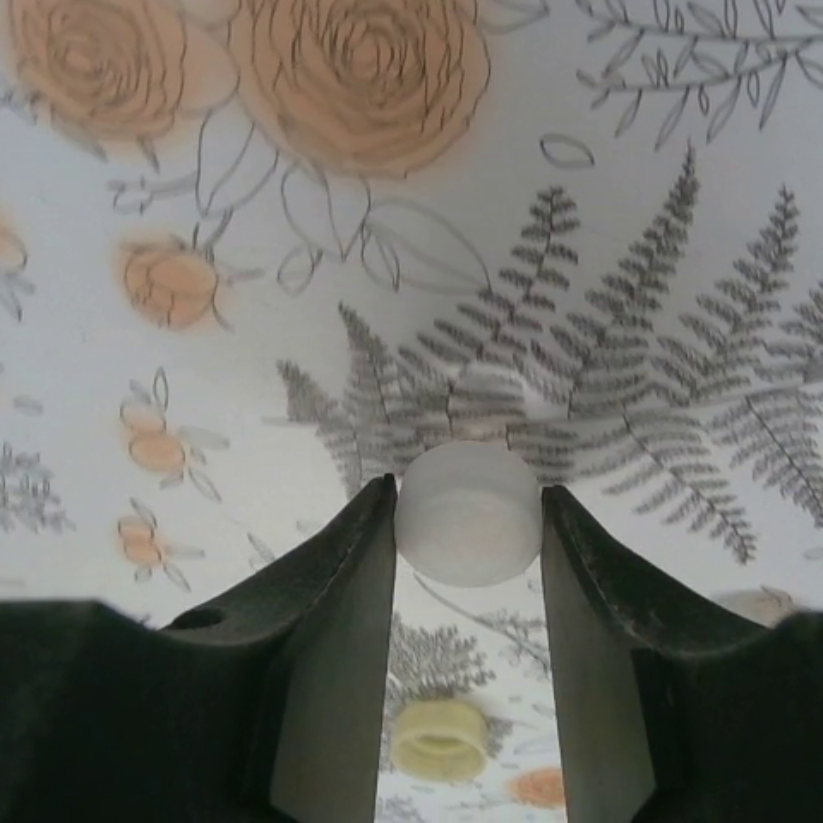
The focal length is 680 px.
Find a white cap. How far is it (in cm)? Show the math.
Location: (468, 515)
Endpoints: (468, 441), (468, 587)
Size in the image = 587 - 441 = 146 px
Real size ≈ 3.1 cm
Depth = focal length × real size / size in the image = 680 × 3.1 / 146 = 14.4 cm
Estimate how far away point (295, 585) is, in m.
0.087
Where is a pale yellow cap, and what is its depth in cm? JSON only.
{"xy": [438, 739], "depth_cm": 21.4}
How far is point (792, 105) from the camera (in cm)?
10.5
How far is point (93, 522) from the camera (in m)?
0.169
